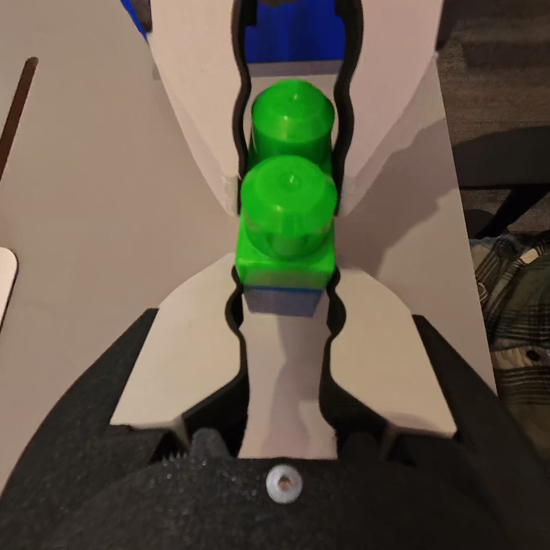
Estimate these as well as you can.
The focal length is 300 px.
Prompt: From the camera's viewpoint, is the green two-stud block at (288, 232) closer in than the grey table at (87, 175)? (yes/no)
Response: yes

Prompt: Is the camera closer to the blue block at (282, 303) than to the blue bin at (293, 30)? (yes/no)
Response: yes

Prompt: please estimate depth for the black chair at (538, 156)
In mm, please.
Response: 392 millimeters

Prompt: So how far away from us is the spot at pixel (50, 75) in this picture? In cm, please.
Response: 45.6 centimeters

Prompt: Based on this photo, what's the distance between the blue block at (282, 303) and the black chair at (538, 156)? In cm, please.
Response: 48.0 centimeters

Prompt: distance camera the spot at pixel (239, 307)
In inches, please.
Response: 4.2 inches

